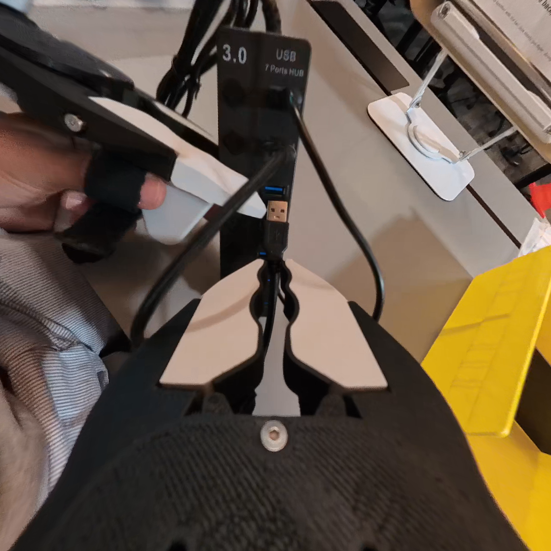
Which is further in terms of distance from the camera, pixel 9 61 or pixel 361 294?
pixel 361 294

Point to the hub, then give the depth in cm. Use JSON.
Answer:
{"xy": [259, 125], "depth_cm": 12.4}

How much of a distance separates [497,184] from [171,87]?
639 mm

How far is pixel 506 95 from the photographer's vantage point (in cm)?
27.7

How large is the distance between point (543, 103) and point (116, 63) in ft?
1.600

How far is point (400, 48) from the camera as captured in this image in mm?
1581

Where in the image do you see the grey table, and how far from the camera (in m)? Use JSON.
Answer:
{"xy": [372, 223], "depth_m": 0.320}

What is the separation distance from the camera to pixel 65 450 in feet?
0.616

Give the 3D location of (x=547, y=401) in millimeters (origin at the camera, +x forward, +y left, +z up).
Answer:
(241, -283, -131)

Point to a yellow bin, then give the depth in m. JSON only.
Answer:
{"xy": [489, 342], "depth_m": 0.215}

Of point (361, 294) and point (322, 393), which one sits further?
point (361, 294)

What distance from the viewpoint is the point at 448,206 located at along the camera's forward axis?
15.73 inches

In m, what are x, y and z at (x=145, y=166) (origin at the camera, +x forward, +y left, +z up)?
(0.108, 0.061, 0.051)

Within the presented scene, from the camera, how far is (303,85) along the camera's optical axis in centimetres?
11.6

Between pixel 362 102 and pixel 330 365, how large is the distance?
50.6 centimetres

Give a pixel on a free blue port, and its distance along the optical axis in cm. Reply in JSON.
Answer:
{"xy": [276, 190], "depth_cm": 14.0}

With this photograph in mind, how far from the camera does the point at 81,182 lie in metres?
0.116

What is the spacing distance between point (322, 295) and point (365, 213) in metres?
0.264

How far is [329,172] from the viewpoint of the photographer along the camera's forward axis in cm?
32.5

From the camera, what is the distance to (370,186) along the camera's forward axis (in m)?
0.346

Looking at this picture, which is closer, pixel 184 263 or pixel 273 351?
pixel 184 263
